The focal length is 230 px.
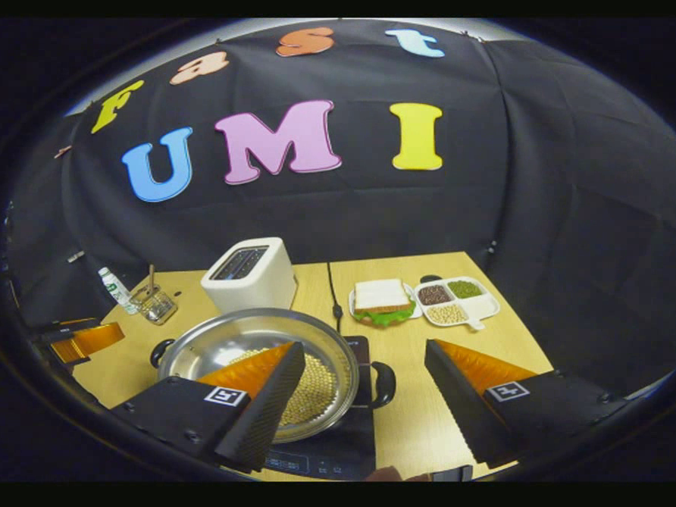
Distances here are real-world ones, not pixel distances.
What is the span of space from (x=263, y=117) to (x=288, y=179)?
9.23 inches

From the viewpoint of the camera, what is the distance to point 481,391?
63mm

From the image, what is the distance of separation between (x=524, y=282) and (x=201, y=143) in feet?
4.04

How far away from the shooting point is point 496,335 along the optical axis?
1.001 ft

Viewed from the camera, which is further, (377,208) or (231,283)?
(377,208)

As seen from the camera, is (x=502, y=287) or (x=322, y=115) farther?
(x=502, y=287)

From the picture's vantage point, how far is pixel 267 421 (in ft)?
0.22

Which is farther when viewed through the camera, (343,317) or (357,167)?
(357,167)

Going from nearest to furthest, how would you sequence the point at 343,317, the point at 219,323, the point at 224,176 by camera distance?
the point at 219,323 → the point at 343,317 → the point at 224,176

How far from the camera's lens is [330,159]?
22.46 inches

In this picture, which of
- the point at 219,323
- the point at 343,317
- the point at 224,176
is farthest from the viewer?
the point at 224,176

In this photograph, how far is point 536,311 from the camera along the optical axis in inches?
22.55

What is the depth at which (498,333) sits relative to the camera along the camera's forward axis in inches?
12.09

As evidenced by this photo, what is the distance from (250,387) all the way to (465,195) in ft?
2.48

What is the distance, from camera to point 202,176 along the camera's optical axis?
576mm

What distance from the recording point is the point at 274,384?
0.09m

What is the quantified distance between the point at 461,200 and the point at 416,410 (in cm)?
67.0

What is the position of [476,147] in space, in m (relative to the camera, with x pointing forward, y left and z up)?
(0.530, -0.411, 0.387)

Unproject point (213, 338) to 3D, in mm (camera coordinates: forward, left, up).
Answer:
(277, 190, -136)

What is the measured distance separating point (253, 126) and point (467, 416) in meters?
0.72

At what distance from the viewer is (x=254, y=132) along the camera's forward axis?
51.0 cm

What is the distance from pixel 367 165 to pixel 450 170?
9.86 inches

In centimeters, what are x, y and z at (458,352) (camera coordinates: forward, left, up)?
(10.7, -6.9, -6.4)
